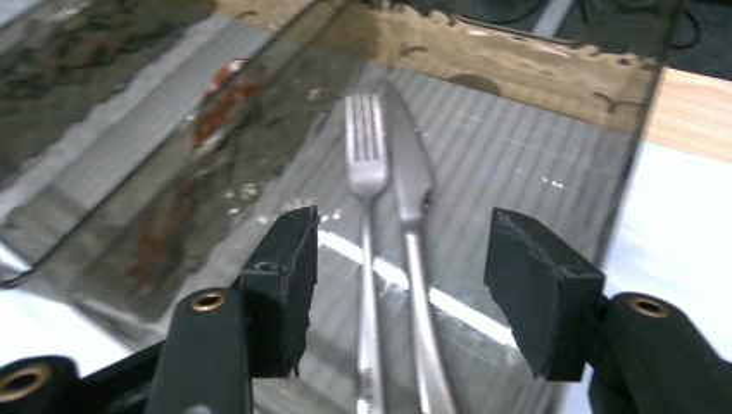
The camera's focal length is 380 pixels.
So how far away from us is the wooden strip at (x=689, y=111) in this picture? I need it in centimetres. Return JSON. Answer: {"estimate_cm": 22.6}
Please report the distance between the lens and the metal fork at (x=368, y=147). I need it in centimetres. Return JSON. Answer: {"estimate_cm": 24.3}
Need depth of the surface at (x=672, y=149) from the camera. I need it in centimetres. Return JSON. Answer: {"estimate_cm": 21.6}
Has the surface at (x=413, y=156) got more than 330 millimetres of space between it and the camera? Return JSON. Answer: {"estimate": false}
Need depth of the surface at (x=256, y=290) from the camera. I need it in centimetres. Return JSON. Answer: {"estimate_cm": 7.0}
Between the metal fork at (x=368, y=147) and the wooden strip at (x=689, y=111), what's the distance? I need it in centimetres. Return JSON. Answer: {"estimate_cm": 19.6}
